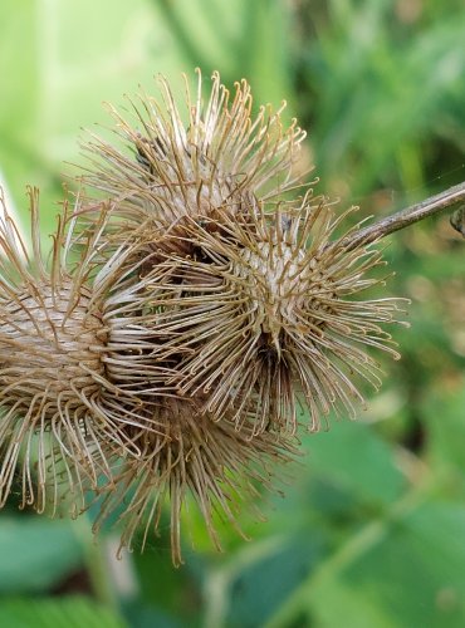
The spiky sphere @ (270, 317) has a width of 1.1 inches.
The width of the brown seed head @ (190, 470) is 1.0 inches.
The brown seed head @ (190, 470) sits 7.1 inches from the camera.
